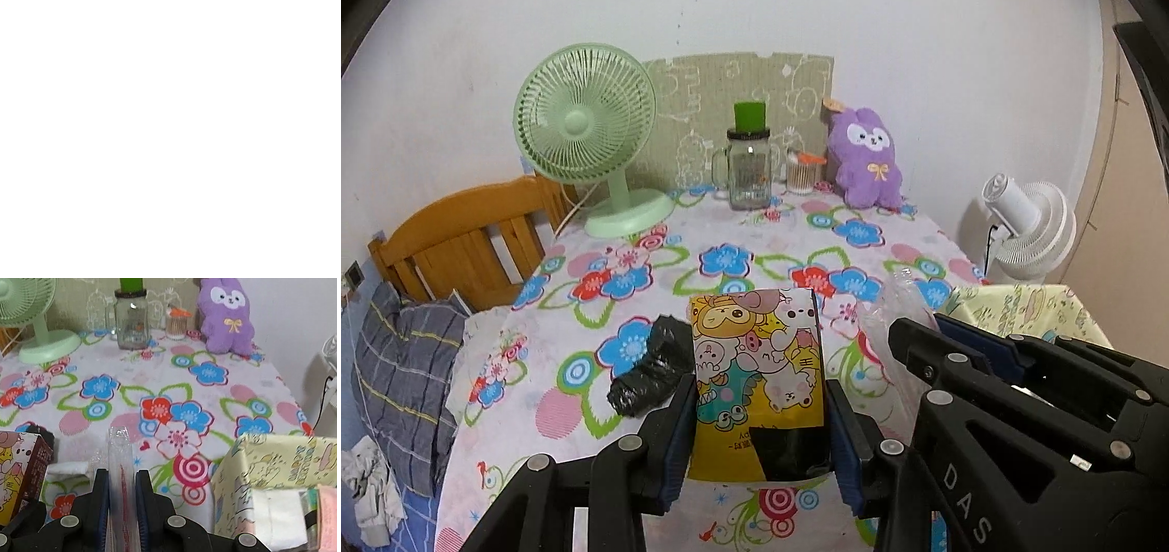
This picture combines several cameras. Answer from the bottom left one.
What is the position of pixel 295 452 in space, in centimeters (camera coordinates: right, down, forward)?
(13.2, 3.6, 20.8)

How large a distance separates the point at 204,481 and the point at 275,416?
190mm

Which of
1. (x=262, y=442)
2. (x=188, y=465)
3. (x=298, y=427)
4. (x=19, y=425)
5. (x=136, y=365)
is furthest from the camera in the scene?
(x=136, y=365)

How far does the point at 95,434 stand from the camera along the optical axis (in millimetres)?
321

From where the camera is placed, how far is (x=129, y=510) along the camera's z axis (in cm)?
10.4

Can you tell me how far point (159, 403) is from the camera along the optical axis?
38.3 centimetres

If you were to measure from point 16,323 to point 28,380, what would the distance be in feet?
0.434

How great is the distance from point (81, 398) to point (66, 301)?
35.8 centimetres

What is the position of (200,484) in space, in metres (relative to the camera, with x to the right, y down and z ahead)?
(0.042, 0.085, 0.273)

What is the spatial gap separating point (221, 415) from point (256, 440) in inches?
6.64

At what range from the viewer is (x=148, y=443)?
318 mm

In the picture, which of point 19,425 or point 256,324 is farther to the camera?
point 256,324

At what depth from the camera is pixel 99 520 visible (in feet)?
0.248

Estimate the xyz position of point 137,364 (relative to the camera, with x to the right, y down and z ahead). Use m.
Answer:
(-0.063, -0.105, 0.472)

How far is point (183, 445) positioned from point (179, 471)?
4.3 cm

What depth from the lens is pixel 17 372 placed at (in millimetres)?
444

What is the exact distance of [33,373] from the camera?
1.444ft

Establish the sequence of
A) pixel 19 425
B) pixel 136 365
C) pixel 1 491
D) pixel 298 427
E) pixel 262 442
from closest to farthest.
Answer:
pixel 1 491, pixel 262 442, pixel 19 425, pixel 298 427, pixel 136 365

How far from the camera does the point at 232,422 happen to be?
0.357 m

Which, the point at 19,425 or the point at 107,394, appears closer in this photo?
the point at 19,425

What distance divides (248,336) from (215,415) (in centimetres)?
26.4

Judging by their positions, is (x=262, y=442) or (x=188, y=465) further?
(x=188, y=465)

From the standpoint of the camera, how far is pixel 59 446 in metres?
0.299
